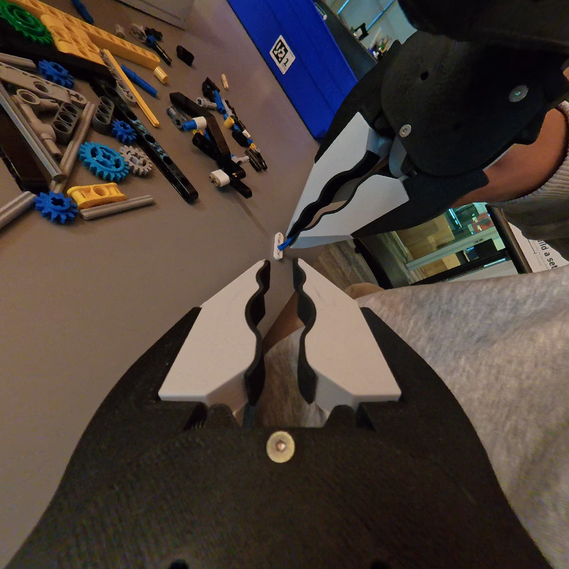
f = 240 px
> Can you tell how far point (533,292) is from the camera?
16.8 centimetres
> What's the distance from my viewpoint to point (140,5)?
21.0 centimetres
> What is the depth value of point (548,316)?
15.2 centimetres
